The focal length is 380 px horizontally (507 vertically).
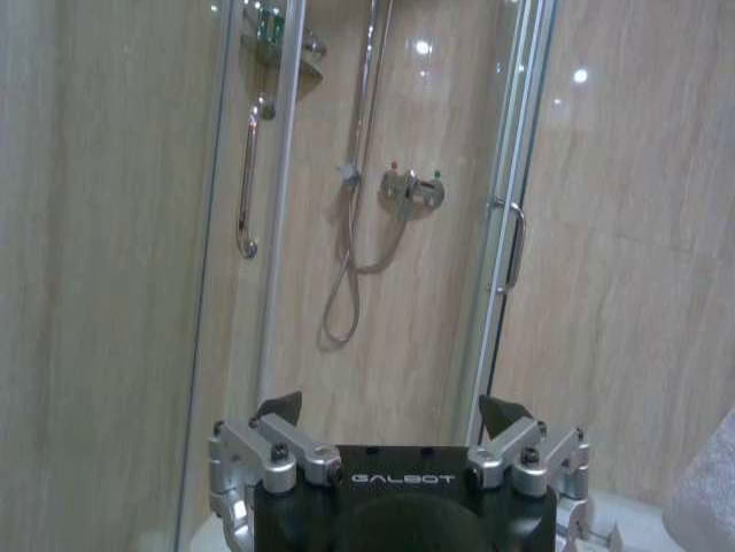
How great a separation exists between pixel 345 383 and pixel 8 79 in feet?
3.423

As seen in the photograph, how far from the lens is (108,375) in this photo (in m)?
0.841

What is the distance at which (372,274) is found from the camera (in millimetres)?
1336

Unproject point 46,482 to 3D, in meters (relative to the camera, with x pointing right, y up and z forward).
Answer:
(-0.646, -0.302, 0.730)

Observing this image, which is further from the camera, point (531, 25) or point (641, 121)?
point (641, 121)

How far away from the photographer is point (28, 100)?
2.049 feet

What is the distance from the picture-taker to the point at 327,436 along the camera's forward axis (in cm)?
138.4

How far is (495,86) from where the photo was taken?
4.120ft

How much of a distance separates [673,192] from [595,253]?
0.895ft

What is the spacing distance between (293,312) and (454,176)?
26.66 inches

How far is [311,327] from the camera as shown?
4.499 ft

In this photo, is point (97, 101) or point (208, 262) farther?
point (208, 262)

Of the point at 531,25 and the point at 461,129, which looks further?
the point at 461,129

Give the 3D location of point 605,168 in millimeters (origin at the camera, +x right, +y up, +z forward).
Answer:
(752, 267, 1233)

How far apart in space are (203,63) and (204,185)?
252 millimetres

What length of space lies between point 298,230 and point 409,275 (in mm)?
419

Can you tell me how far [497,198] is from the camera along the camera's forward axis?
875 millimetres

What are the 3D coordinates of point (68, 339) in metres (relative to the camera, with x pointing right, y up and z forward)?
(-0.608, -0.093, 0.735)

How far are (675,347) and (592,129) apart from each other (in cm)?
60.2

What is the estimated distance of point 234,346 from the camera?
140.7 cm

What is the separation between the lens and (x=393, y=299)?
4.366ft
